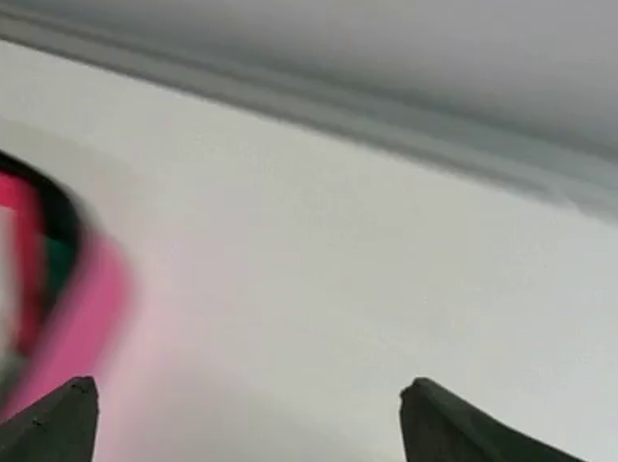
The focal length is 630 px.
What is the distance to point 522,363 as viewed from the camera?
452 mm

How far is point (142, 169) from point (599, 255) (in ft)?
1.30

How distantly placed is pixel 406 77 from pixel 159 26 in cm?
27.5

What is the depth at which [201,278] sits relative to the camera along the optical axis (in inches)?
20.72

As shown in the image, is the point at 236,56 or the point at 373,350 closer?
the point at 373,350

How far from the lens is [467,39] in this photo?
49.8 centimetres

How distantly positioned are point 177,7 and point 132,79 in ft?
0.28

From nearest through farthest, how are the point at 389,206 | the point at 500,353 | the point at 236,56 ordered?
the point at 500,353
the point at 389,206
the point at 236,56

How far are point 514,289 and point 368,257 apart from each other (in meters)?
0.11

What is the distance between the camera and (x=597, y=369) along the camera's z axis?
443 millimetres

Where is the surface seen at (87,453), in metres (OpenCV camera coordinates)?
(-0.049, 0.049, 0.133)

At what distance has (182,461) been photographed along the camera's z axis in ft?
1.49

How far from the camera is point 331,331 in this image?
486 millimetres

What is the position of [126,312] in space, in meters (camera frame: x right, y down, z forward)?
(-0.153, 0.068, 0.517)

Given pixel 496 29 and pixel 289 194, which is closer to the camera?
pixel 496 29

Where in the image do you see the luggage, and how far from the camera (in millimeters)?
(81, 329), 410 millimeters

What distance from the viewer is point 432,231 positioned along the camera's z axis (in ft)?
1.69

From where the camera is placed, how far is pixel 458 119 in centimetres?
57.0
